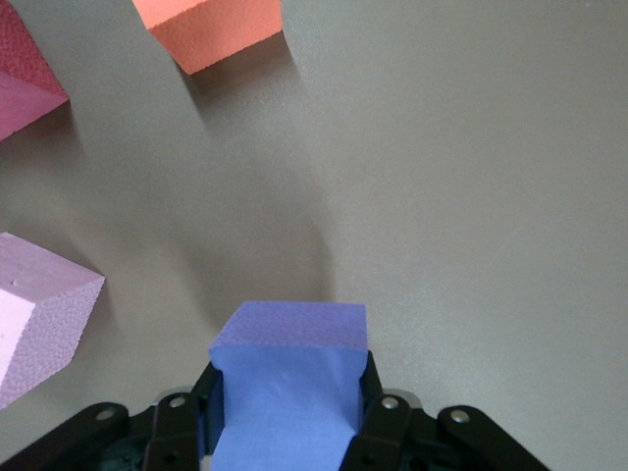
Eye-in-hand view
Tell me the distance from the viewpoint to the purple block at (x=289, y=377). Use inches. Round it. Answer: 5 inches
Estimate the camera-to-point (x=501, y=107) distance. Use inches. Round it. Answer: 9 inches
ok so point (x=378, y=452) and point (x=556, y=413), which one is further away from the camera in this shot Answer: point (x=556, y=413)
